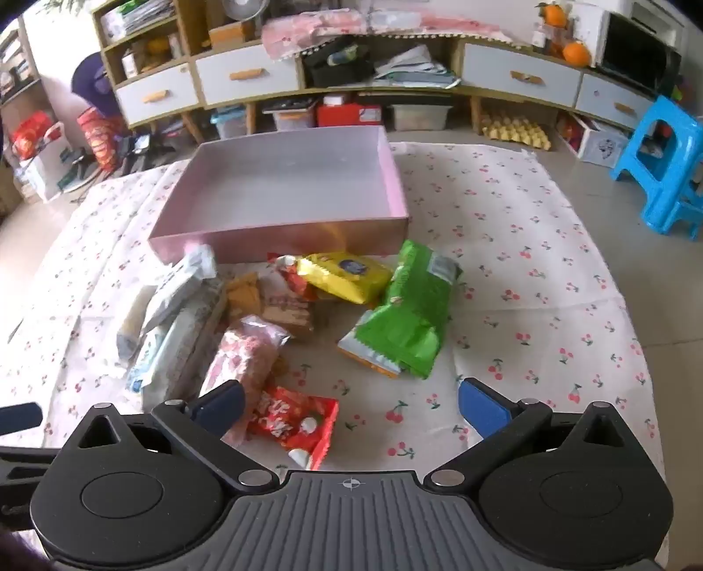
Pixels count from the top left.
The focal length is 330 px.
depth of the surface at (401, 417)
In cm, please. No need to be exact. 22 cm
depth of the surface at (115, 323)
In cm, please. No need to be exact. 25 cm
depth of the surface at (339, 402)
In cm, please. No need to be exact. 23 cm
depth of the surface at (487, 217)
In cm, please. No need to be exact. 33 cm
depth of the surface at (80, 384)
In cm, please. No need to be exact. 23 cm
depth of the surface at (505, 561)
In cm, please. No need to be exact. 3 cm
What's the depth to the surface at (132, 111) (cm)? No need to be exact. 92 cm
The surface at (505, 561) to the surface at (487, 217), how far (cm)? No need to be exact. 35 cm
